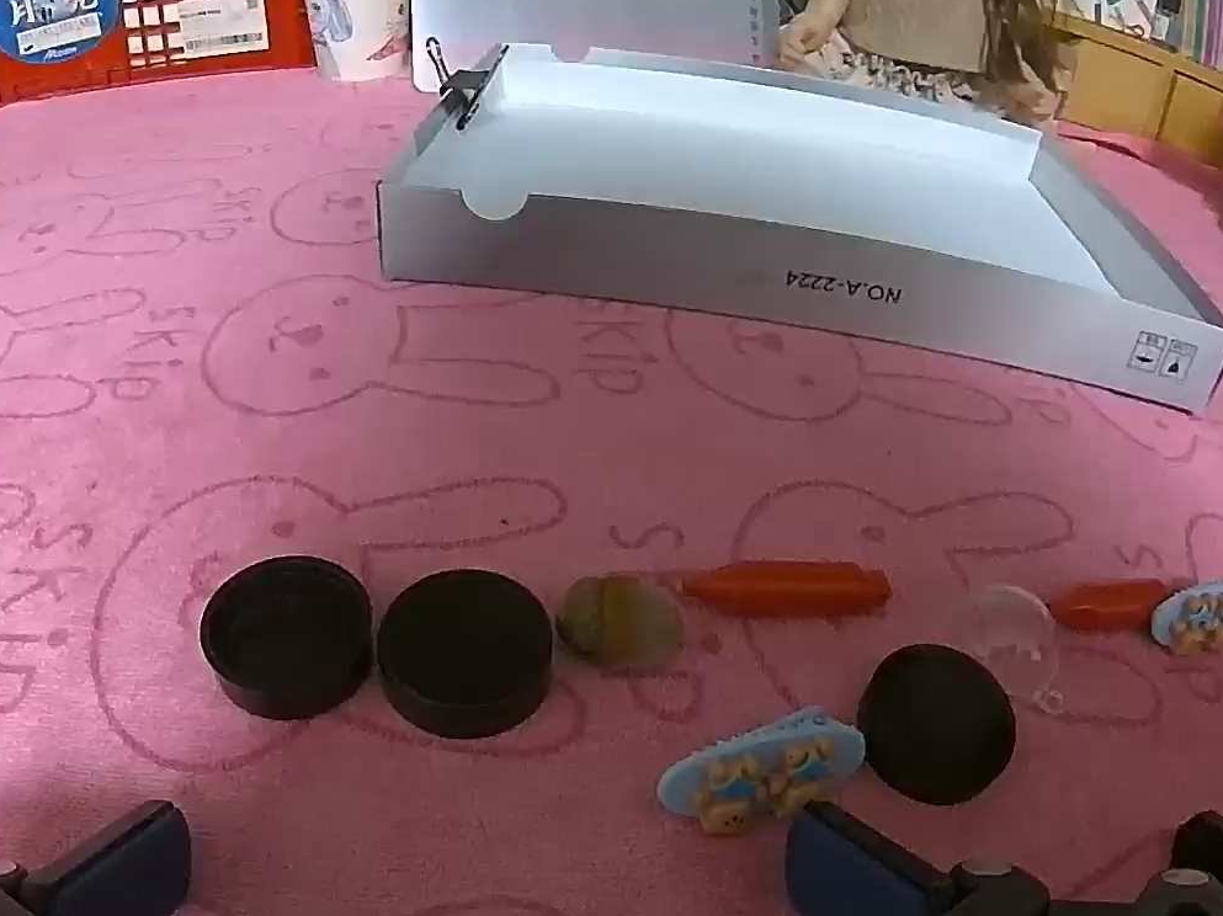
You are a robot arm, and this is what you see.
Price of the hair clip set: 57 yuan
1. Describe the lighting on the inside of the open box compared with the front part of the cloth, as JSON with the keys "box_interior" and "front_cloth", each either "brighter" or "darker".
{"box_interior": "brighter", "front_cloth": "darker"}
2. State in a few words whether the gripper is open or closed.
The gripper is open.
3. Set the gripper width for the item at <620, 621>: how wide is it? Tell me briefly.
That'd be about 2.5 cm.
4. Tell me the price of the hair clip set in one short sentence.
The hair clip set costs 57 yuan.
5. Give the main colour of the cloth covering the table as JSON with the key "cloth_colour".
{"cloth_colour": "pink"}
